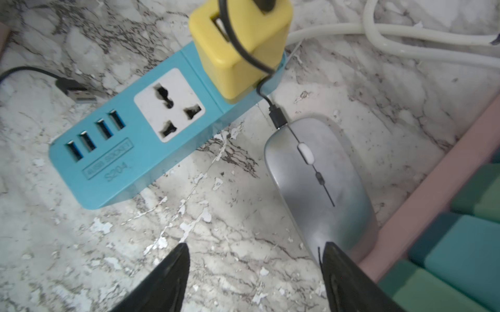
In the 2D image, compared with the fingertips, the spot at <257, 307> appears lower.
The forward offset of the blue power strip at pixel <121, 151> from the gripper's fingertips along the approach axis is 3 centimetres.
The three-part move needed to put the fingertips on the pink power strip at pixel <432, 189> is 14 centimetres to the right, 0 centimetres up and 5 centimetres forward.
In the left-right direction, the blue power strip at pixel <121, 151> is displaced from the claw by 8 centimetres to the left.
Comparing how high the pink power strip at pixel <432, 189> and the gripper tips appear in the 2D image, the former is higher.
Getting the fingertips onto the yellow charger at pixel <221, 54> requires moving 1 centimetre to the left, 9 centimetres up and 1 centimetre forward.
